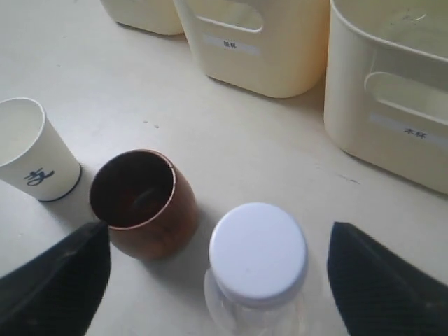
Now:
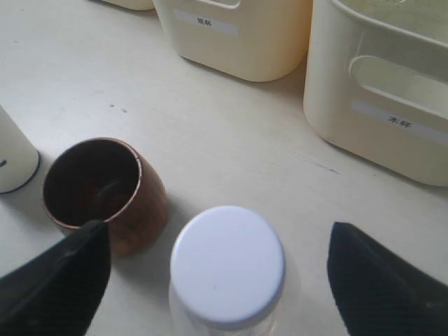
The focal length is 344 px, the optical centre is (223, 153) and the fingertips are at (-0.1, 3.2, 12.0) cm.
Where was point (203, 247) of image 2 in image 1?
[238, 236]
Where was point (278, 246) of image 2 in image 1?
[301, 237]
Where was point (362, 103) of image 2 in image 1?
[379, 116]
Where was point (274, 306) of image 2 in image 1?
[299, 288]
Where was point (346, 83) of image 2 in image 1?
[363, 98]
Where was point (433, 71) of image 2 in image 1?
[443, 85]
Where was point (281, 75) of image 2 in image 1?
[302, 92]
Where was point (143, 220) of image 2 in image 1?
[177, 223]
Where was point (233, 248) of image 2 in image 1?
[263, 238]
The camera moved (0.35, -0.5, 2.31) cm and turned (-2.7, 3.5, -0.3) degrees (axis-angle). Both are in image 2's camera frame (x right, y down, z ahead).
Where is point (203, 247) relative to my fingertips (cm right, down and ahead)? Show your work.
In image 1: (238, 236)
Lens distortion: small
Without the rotation = (238, 236) rotated by (2.7, -3.5, 0.3) degrees = (217, 219)
Parallax in y = 219 − 247 = -28 px
Pixels from centre = 219 − 153 = 66 px
Depth = (focal length × move down − pixels from centre × move ahead) / parallax = (344 × (-0.5) − 66 × 2.31) / (-28) = (-172 − 152.46) / (-28) = -324.46 / (-28) = 11.6 cm
Right of the camera = (x − centre x) × depth / focal length = (203 − 223) × 11.6 / 344 = -0.7 cm
Down from the camera = (y − centre y) × depth / focal length = (247 − 153) × 11.6 / 344 = 3.2 cm
Offset = (right, down, depth) − fingertips = (-0.7, 3.2, 11.6) − (-0.1, 3.2, 12.0) = (-0.6, 0.0, -0.4) cm
Between the fingers? yes
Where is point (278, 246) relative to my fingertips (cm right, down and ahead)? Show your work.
In image 1: (301, 237)
Lens distortion: small
Without the rotation = (301, 237) rotated by (2.7, -3.5, 0.3) degrees = (278, 219)
Parallax in y = 219 − 246 = -27 px
Pixels from centre = 219 − 153 = 66 px
Depth = (focal length × move down − pixels from centre × move ahead) / parallax = (344 × (-0.5) − 66 × 2.31) / (-27) = (-172 − 152.46) / (-27) = -324.46 / (-27) = 12.0 cm
Right of the camera = (x − centre x) × depth / focal length = (278 − 223) × 12.0 / 344 = 1.9 cm
Down from the camera = (y − centre y) × depth / focal length = (246 − 153) × 12.0 / 344 = 3.2 cm
Offset = (right, down, depth) − fingertips = (1.9, 3.2, 12.0) − (-0.1, 3.2, 12.0) = (2.0, 0.0, 0.0) cm
Between the fingers? yes
